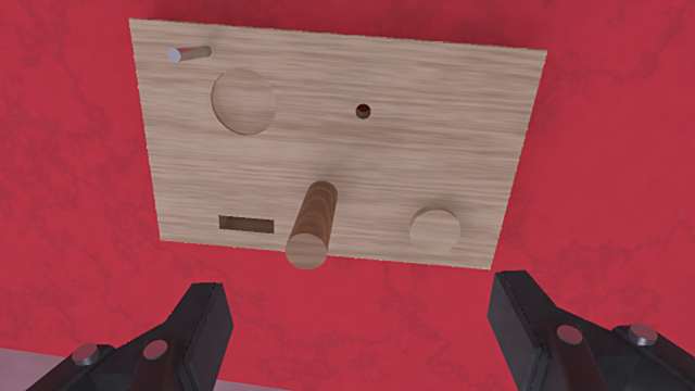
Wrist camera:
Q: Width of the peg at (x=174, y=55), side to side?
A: 0.2 inches.
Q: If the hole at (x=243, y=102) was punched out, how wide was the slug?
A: 1.5 inches.
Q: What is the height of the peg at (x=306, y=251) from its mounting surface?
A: 2.5 inches.
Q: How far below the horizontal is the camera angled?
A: 66 degrees.
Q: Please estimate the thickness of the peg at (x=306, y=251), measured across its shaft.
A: 0.8 inches.
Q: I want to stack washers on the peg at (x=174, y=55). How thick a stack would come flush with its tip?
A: 1.4 inches.
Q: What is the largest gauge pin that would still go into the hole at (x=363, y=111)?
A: 0.3 inches.
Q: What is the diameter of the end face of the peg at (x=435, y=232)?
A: 1.2 inches.
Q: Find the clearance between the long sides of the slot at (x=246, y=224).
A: 0.4 inches.
